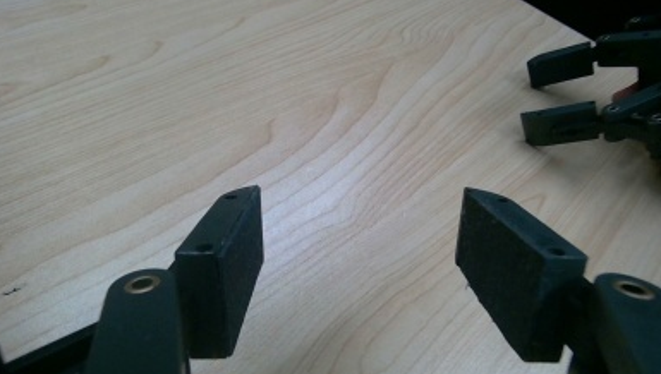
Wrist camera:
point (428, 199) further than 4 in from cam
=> Yes
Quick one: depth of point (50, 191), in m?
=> About 0.162 m
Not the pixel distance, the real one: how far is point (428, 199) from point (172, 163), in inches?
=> About 5.2 in
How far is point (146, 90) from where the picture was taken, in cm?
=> About 21.0 cm
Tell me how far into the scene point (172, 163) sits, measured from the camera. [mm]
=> About 183 mm
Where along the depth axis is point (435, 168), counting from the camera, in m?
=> About 0.216 m
